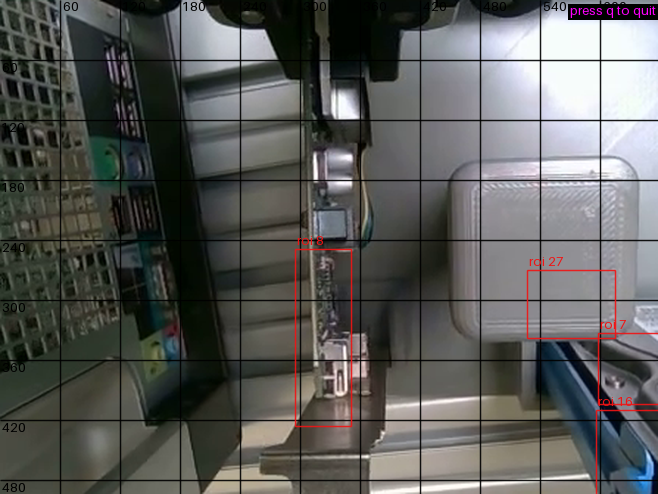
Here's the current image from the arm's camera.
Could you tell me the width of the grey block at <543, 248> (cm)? Approximately 2.9 cm.
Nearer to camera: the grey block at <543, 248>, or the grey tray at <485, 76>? The grey block.
